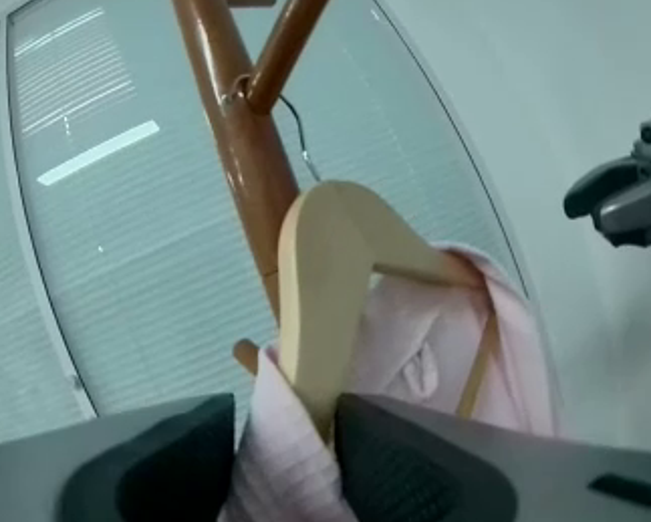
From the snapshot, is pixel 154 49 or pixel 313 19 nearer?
pixel 313 19

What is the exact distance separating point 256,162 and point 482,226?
2.396ft

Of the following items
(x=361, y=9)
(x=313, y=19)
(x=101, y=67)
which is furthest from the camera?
(x=361, y=9)

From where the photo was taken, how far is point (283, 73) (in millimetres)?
125

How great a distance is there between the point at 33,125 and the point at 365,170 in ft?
2.72

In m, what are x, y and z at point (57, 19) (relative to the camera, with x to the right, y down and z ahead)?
(-0.726, -0.684, 0.499)

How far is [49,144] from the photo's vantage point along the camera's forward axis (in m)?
0.52

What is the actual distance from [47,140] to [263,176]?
2.545 feet

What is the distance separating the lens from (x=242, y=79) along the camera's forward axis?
0.13 m

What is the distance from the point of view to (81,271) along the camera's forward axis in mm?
537

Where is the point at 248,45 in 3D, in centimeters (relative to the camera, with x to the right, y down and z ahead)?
(-17.2, -52.3, 61.8)

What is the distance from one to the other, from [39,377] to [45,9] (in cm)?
104.0

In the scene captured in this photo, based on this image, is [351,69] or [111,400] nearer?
[111,400]

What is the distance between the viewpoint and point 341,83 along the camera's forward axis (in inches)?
26.08

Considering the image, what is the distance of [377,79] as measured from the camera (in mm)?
682

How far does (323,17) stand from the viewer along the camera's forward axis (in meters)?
0.66

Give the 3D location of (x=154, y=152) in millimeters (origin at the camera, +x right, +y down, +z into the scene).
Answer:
(-370, -239, 573)

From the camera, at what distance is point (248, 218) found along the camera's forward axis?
13.6 cm

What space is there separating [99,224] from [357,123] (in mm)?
627

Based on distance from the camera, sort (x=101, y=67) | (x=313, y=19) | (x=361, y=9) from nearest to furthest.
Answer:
(x=313, y=19)
(x=101, y=67)
(x=361, y=9)

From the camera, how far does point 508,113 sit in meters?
0.71

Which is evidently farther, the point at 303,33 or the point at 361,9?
the point at 361,9

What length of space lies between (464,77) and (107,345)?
109.7 cm
